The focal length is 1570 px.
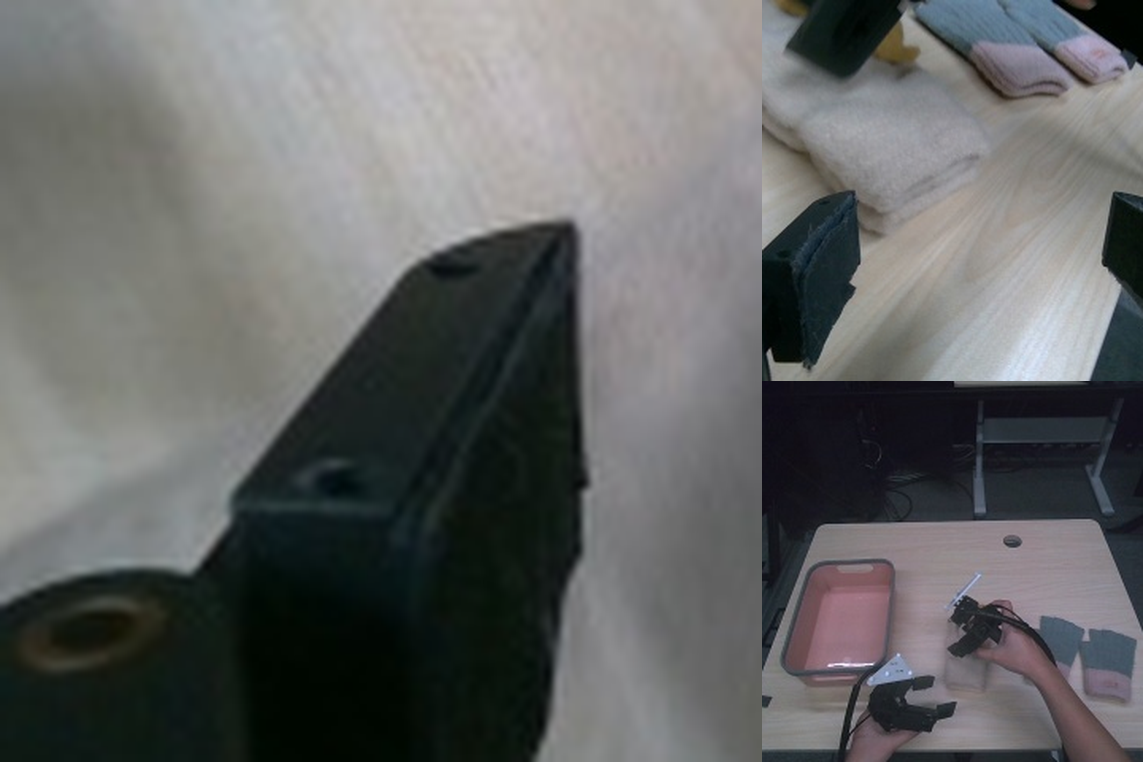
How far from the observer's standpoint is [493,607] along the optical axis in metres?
0.082

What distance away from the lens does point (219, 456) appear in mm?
164

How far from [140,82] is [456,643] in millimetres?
109

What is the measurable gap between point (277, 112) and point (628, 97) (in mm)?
36

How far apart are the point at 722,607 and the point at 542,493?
34 millimetres

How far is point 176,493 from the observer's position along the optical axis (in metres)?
0.164

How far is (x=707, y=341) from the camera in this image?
122 mm

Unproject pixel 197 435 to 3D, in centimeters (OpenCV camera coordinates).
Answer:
(-1.7, 0.5, 16.6)

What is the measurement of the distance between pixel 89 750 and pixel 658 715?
6.1 centimetres

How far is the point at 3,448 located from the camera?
172 mm

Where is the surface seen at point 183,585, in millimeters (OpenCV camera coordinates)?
(-8, 9, 73)

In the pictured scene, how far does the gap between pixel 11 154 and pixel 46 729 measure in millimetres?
118

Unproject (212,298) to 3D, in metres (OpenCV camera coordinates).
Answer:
(-0.016, -0.009, 0.167)

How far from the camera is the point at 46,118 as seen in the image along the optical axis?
0.573ft

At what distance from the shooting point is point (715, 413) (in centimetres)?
12.5

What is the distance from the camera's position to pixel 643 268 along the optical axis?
0.397ft

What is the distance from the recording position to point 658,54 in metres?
0.153
